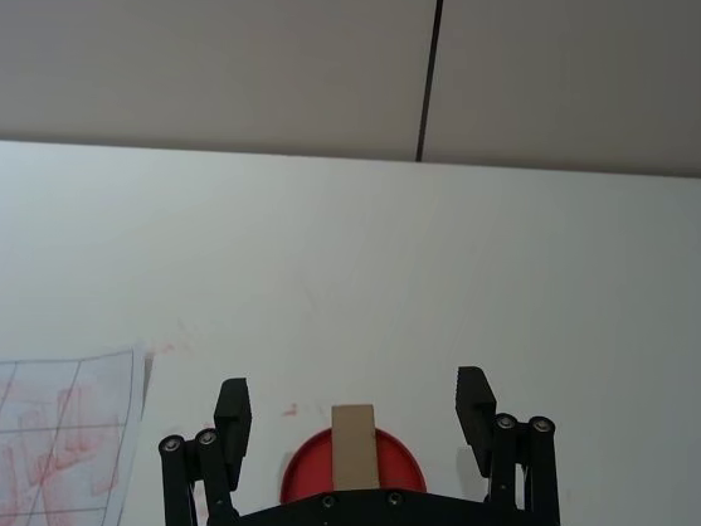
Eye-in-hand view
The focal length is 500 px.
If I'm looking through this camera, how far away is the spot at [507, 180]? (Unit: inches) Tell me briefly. The spot at [507, 180] is at a depth of 14.4 inches.
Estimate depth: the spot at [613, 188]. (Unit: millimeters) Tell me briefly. Measured from the camera, the spot at [613, 188] is 363 millimeters away.
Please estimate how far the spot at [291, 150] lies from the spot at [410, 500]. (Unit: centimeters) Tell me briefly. The spot at [291, 150] and the spot at [410, 500] sit about 31.6 centimeters from each other.
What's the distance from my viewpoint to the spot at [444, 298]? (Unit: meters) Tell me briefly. Looking through the camera, the spot at [444, 298] is about 0.306 meters away.
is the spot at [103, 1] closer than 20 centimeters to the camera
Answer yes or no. no
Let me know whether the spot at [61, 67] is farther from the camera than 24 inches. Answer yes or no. no
